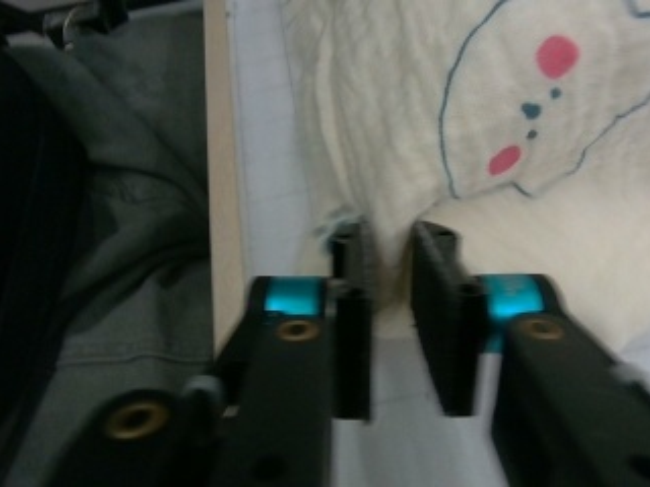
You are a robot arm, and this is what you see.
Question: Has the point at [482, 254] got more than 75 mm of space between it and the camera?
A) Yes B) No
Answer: A)

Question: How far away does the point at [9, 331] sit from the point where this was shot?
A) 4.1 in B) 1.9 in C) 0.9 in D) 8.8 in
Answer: D)

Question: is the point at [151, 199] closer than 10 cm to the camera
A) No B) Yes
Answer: A)

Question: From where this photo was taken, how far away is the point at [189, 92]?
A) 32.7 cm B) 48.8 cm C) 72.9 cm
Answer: A)

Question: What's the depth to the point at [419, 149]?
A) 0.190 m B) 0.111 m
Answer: B)

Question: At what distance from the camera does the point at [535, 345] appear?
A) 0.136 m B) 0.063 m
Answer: B)

